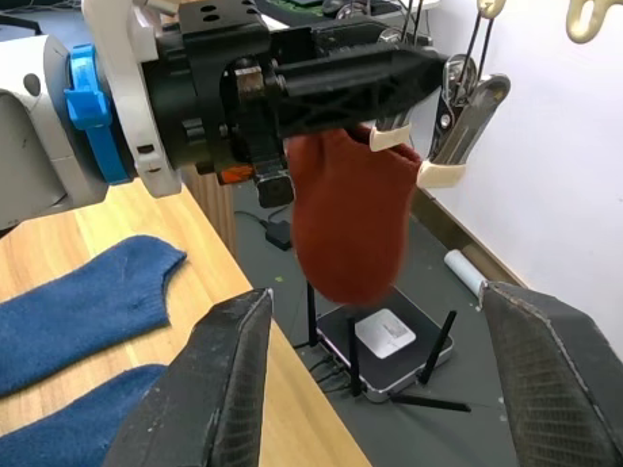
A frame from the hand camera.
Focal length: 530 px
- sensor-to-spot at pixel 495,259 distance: 1.237 metres
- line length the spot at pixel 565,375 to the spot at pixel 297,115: 0.148 metres
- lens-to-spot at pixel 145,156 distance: 0.190 metres
